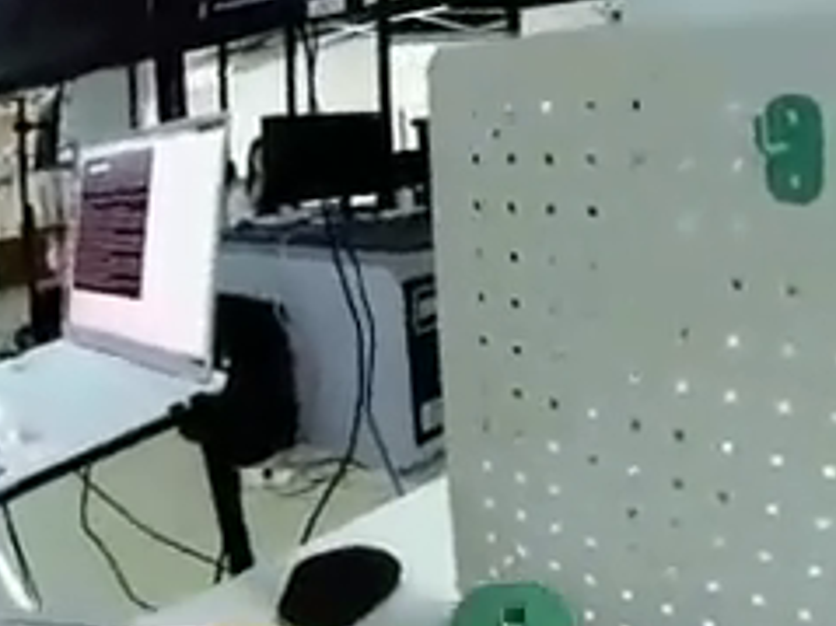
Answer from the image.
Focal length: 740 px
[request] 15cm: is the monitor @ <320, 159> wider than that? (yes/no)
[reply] Yes.
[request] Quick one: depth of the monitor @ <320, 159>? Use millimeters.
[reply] 2931mm.
